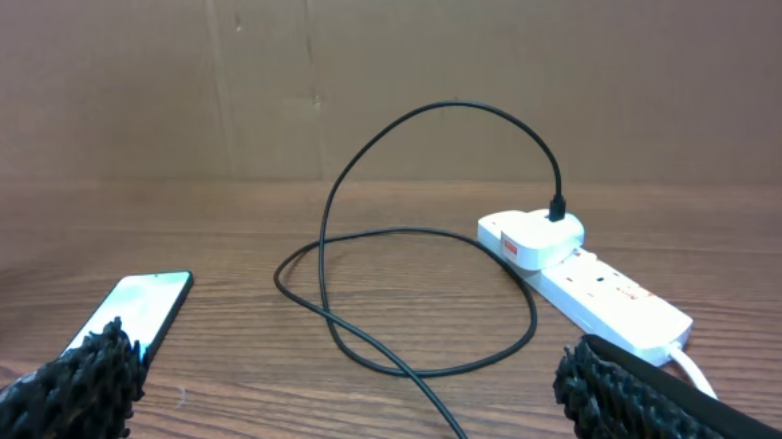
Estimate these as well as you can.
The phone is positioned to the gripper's left.
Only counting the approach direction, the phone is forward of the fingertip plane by 25.3 cm.
